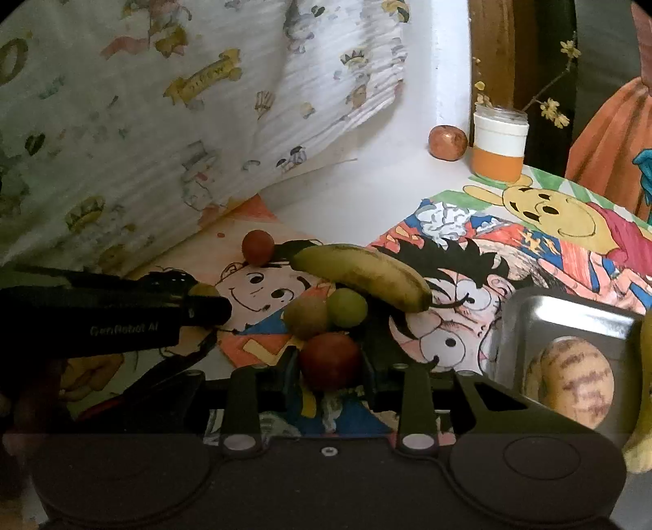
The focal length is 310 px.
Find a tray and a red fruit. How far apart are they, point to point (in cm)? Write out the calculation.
Tray: at (537, 317), depth ≈ 18.0 cm
Red fruit: at (329, 359), depth ≈ 13.2 cm
Offset in the image plane ≈ 14.9 cm
Depth offset = 18.0 - 13.2 = 4.8 cm
Straight-line distance = √(offset in the image plane² + depth offset²) = √(14.9² + 4.8²) = 15.7 cm
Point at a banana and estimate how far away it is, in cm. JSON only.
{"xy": [374, 273], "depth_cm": 19.9}
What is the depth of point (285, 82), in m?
0.255
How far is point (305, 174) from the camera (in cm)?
35.2
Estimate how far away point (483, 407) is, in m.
0.065
